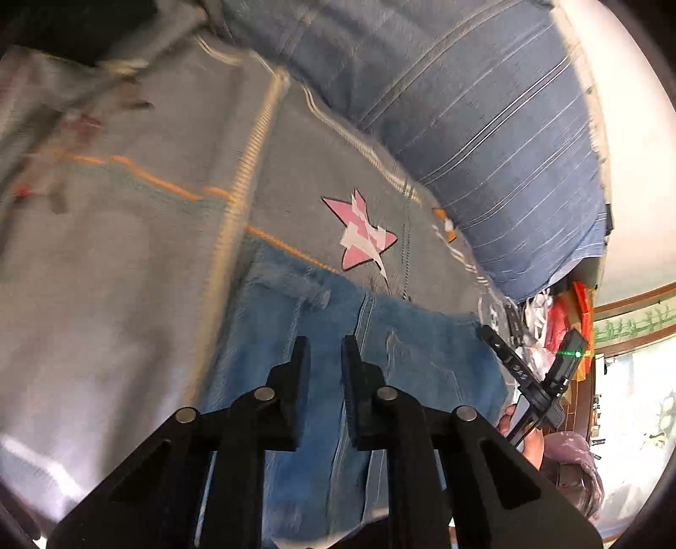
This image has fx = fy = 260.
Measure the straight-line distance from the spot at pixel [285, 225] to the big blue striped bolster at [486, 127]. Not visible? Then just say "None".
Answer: Roughly 328 mm in a straight line.
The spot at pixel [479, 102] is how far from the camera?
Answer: It's roughly 254 mm from the lens.
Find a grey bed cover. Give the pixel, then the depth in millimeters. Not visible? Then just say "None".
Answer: [127, 262], 125 mm
